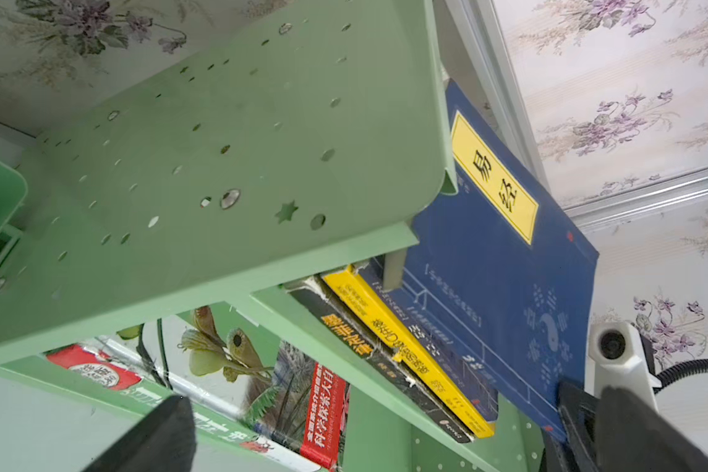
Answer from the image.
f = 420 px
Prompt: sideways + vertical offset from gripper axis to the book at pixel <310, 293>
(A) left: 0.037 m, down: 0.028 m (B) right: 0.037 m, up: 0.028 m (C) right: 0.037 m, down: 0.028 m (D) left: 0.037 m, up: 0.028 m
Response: (A) left: 0.037 m, down: 0.028 m

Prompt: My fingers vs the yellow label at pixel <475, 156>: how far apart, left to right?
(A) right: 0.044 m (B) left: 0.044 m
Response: (A) right: 0.044 m

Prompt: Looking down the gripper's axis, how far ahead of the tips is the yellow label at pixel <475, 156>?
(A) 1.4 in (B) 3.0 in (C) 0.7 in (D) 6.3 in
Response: (D) 6.3 in

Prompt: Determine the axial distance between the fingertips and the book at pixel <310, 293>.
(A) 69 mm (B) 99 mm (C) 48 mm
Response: (A) 69 mm

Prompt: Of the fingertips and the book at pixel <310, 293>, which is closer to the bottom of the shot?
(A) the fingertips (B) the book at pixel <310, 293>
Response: (A) the fingertips

